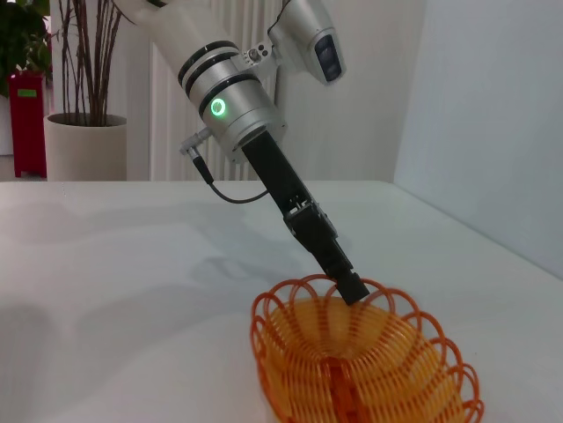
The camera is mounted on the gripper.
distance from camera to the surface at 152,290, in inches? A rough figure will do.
18 inches or so.
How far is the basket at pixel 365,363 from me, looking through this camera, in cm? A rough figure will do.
About 36 centimetres from the camera.
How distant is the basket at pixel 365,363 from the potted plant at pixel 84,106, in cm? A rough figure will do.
It comes to 231 centimetres.
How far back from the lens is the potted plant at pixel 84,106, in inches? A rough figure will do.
Somewhere near 94 inches.
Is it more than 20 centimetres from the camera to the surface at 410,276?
yes
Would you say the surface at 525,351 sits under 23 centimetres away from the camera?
no
